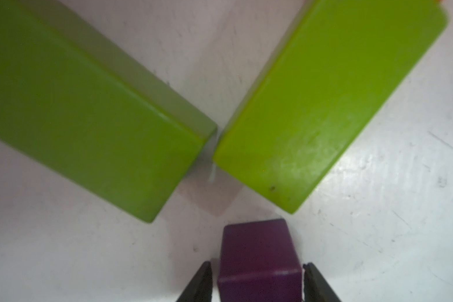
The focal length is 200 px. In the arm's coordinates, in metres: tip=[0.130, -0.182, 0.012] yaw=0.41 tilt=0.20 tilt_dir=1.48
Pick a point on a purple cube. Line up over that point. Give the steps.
Purple cube: pixel (259, 281)
Spot straight below the gripper: (255, 273)
Gap right in the image ≈ -0.001 m
Gap up in the image ≈ 0.018 m (measured in the arm's xy plane; from this camera angle, the point appears below the landing spot)
Image right, in the arm's axes = (cos(yaw), sin(yaw)) = (cos(0.41), sin(0.41)) = (0.917, 0.399)
Image up, in the arm's axes = (-sin(yaw), cos(yaw)) = (-0.399, 0.917)
Move = gap right × image right + gap up × image up = -0.001 × (0.917, 0.399) + 0.018 × (-0.399, 0.917) = (-0.008, 0.016) m
New position = tip + move = (0.130, -0.182) + (-0.008, 0.016) = (0.122, -0.166) m
Length of the move = √((-0.008)² + 0.016²) = 0.018 m
Lined up before the move (within 0.02 m)? 0.018 < 0.02, so yes
